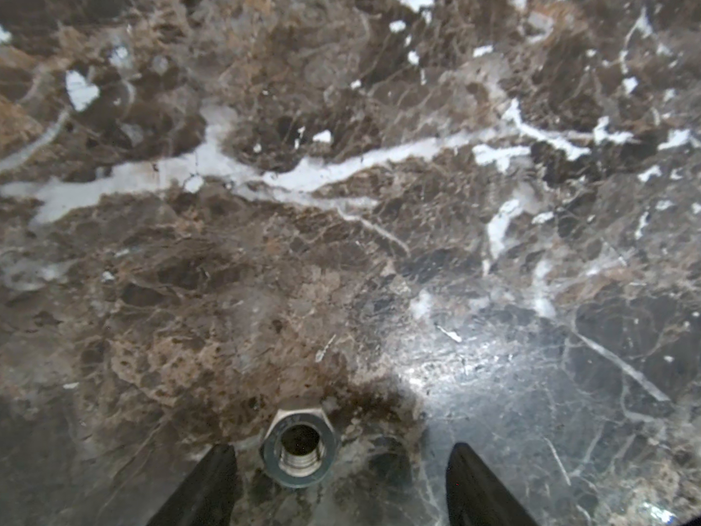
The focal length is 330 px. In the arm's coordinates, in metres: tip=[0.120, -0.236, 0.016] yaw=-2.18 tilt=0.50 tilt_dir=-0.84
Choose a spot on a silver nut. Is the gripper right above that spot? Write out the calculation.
Silver nut: pixel (299, 449)
Where the gripper would land: (333, 459)
Gap right in the image ~ -0.010 m
Gap up in the image ~ 0.000 m
Image right, in the arm's axes = (cos(yaw), sin(yaw)) = (cos(-2.18), sin(-2.18)) = (-0.572, -0.820)
Image up, in the arm's axes = (-sin(yaw), cos(yaw)) = (0.820, -0.572)
Move = gap right * image right + gap up * image up = -0.010 * (-0.572, -0.820) + 0.000 * (0.820, -0.572) = (0.006, 0.008) m
Goal = tip + move = (0.120, -0.236) + (0.006, 0.008) = (0.126, -0.228) m
Distance to move = sqrt(0.006**2 + 0.008**2) = 0.010 m
Lined up (within 0.02 m)? 0.010 < 0.02, so yes
